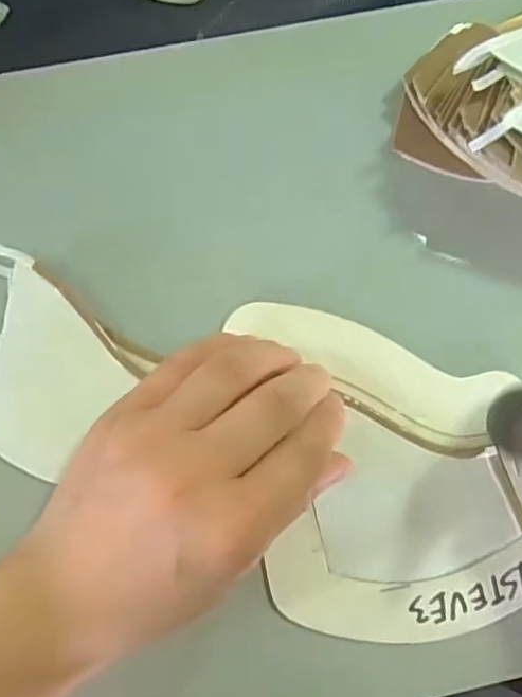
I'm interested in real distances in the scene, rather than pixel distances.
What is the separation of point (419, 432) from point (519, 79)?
13.6 centimetres

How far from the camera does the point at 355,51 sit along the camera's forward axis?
26.3cm

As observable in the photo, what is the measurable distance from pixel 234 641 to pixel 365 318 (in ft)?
0.463

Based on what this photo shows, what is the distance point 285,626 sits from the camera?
0.238 meters

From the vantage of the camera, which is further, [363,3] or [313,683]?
[363,3]

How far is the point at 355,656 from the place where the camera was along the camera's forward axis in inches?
9.33

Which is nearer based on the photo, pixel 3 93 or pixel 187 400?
pixel 187 400

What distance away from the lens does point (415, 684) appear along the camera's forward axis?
0.236 m

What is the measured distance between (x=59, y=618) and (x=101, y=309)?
11.5cm

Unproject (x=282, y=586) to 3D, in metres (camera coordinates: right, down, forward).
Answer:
(0.008, 0.094, 0.238)

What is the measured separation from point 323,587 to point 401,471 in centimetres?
5.6

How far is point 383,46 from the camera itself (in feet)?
0.864

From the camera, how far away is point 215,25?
0.932ft

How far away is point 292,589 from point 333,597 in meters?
0.016

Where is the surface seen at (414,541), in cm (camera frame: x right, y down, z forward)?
(6.2, 7.8, 24.3)

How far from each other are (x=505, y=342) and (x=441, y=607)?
11.2 centimetres

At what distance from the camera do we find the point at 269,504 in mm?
193

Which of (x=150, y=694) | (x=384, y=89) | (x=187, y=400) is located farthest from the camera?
(x=384, y=89)

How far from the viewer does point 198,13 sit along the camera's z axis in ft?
0.935

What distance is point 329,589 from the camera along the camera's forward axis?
0.781 ft

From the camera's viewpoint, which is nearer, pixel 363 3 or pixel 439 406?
pixel 439 406

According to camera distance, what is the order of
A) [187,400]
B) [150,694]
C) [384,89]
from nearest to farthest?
[187,400], [150,694], [384,89]

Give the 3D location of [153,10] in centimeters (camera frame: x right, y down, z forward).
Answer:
(-5.1, -16.0, 28.4)
